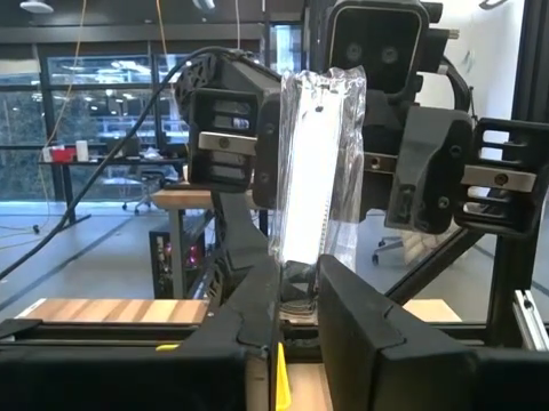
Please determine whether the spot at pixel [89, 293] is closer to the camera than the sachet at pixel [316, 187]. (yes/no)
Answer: no
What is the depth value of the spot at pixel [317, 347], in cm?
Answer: From the lens, the spot at pixel [317, 347] is about 50.7 cm away.
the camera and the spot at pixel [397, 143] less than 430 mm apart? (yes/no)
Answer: yes
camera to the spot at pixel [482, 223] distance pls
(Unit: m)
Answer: The camera sees the spot at pixel [482, 223] at a depth of 0.194 m.
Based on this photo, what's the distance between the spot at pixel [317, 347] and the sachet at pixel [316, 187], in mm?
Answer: Measured point to point, the spot at pixel [317, 347] and the sachet at pixel [316, 187] are 447 mm apart.
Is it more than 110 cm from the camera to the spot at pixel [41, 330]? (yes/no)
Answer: no
